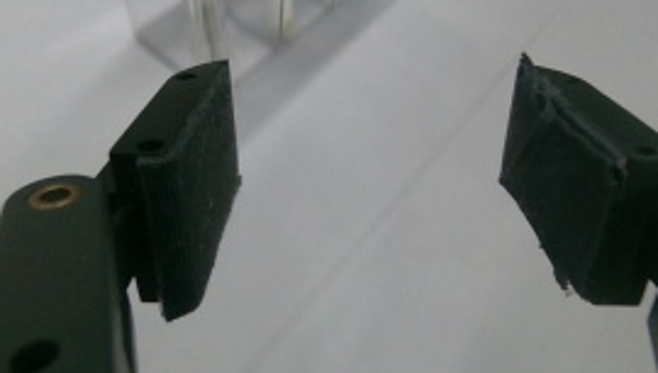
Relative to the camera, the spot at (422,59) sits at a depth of 263 mm.
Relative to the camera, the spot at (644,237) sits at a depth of 82 mm.
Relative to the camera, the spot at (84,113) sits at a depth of 226 mm.
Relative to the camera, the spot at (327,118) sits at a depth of 239 mm.
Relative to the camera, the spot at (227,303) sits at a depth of 192 mm.
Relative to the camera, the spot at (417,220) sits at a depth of 217 mm.
